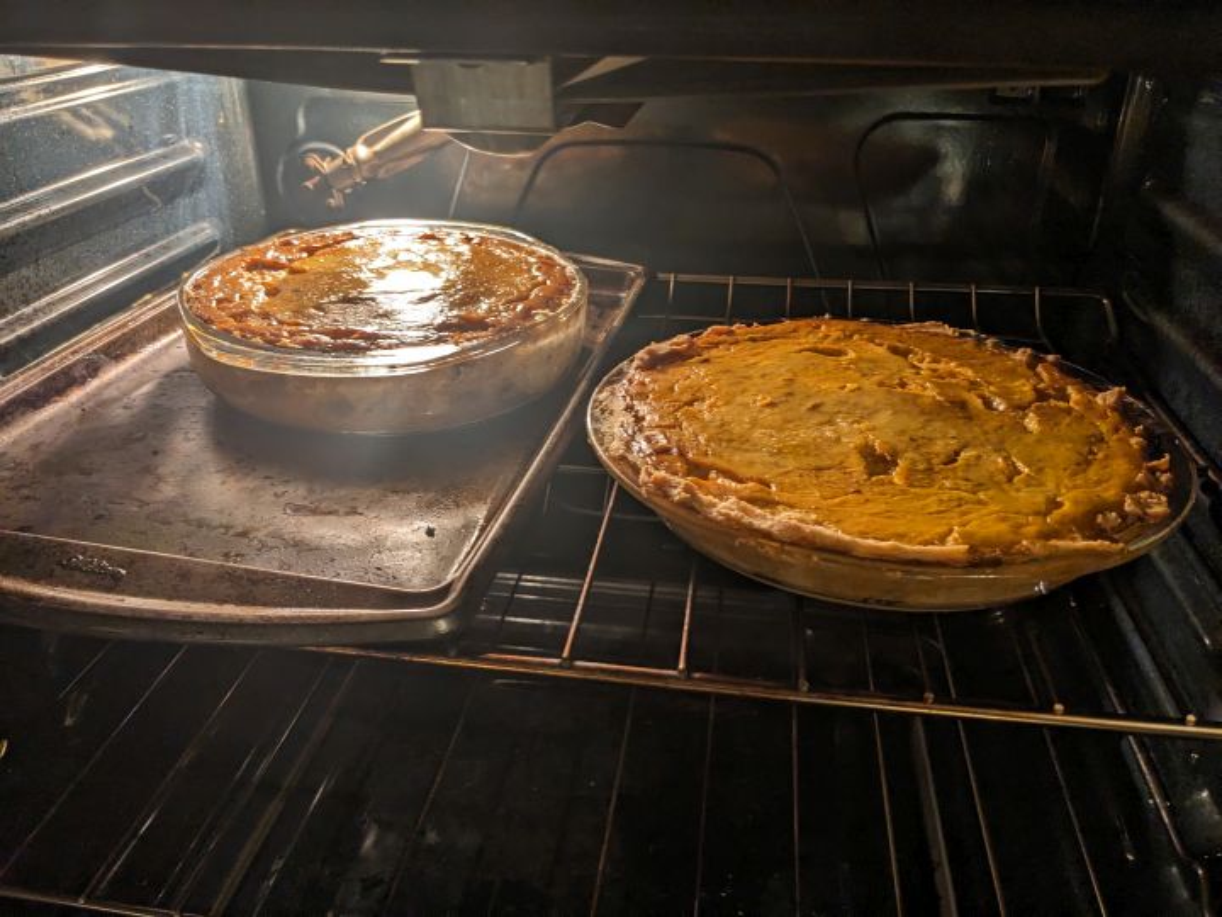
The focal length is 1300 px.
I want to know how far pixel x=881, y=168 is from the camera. 71.6 cm
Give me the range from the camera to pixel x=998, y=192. 70.7 cm
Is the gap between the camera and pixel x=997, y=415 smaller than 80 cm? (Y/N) Y
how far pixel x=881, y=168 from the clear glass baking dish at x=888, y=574 31.9 cm
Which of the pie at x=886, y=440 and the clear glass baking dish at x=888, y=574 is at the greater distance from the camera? The pie
